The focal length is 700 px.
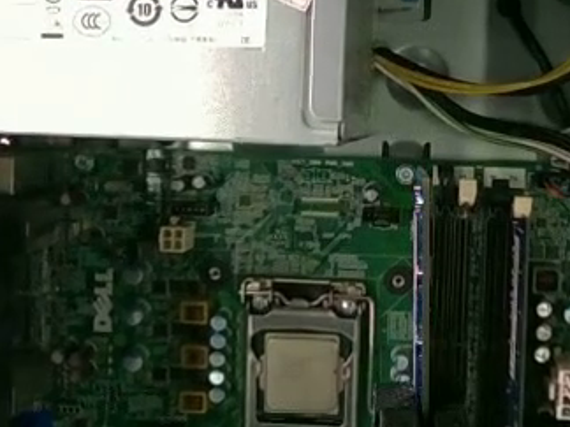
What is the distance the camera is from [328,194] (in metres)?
0.284

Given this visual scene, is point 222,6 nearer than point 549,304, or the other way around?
point 222,6

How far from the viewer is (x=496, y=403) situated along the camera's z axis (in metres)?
0.274

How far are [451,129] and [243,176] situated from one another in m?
0.087

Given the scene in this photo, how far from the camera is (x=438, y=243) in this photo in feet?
0.892

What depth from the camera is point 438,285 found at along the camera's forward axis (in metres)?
0.274

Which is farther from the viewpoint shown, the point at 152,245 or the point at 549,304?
the point at 152,245

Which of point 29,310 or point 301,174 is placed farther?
point 29,310

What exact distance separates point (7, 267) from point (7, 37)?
0.397ft

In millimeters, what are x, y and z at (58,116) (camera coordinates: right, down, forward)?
(-46, -20, 149)

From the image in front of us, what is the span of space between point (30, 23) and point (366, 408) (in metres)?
0.201

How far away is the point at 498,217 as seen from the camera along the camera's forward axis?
266 millimetres

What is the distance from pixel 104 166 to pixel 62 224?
0.030 metres

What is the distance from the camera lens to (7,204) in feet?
0.891

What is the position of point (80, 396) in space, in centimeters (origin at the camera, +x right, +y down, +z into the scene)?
(-8.3, 7.5, 31.0)

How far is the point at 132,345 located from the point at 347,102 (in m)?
0.189

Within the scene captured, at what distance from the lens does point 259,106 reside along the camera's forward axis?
0.463 feet

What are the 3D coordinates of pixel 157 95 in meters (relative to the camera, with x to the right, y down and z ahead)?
(-0.026, -0.024, 0.145)

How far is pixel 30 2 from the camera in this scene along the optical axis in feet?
0.481

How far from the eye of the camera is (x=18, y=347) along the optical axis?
310 millimetres

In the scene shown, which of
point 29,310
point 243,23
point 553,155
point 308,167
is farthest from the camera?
point 29,310

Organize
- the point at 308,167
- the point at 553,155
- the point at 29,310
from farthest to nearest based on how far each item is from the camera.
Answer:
the point at 29,310
the point at 308,167
the point at 553,155

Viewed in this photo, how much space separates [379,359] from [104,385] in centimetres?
11.4
